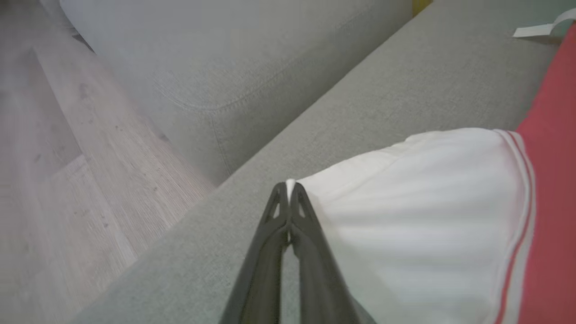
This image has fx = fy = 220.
Depth to pixel (312, 83), please. Reply in plain English.
I'd estimate 0.350 meters.

Given the garment at (418, 225) and pixel (150, 232), return the one closer to the camera. Reply in plain English.
The garment at (418, 225) sits closer.

Estimate how far from the lens pixel (400, 20) is. Reply in plain English.
It's roughly 0.427 meters from the lens.

Farther one, pixel (378, 12) or pixel (103, 305)? Reply in plain English.
Pixel (378, 12), by depth.

Tell me the distance from the viewpoint to pixel (150, 12). Reply in plain English.
Looks like 0.403 meters.

